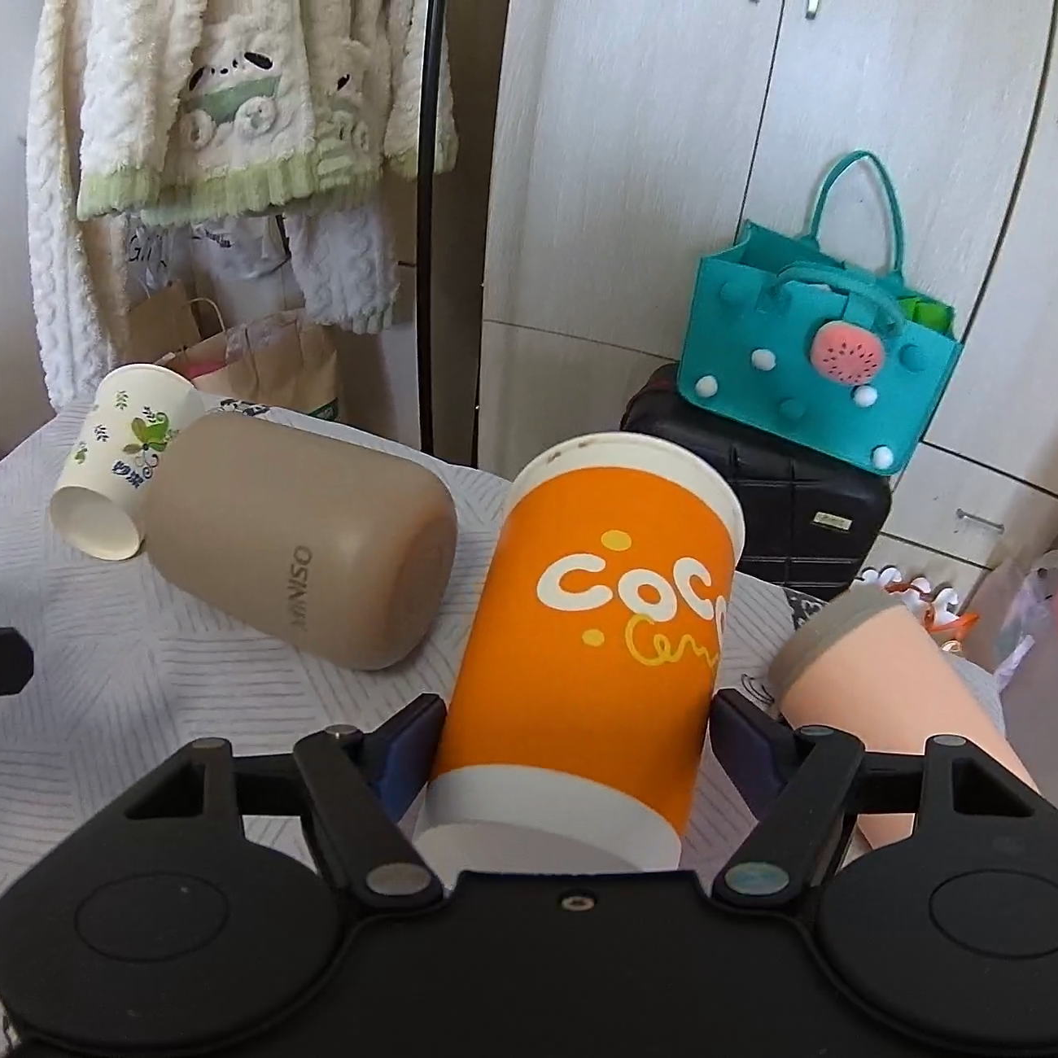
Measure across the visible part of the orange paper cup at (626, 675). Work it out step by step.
Physical span ≈ 5.6 cm
Edges: (467, 642), (713, 694)
Apparent span = √((713 − 467)² + (694 − 642)²) = 251 px
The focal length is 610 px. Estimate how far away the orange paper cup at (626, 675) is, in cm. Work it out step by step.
Distance = focal length × physical span ÷ apparent span = 610 × 5.6 ÷ 251 = 13.6 cm
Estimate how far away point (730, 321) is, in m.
0.598
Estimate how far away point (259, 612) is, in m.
0.183
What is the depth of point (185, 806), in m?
0.073
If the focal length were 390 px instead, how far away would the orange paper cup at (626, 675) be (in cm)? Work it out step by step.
Distance = focal length × physical span ÷ apparent span = 390 × 5.6 ÷ 251 = 8.7 cm
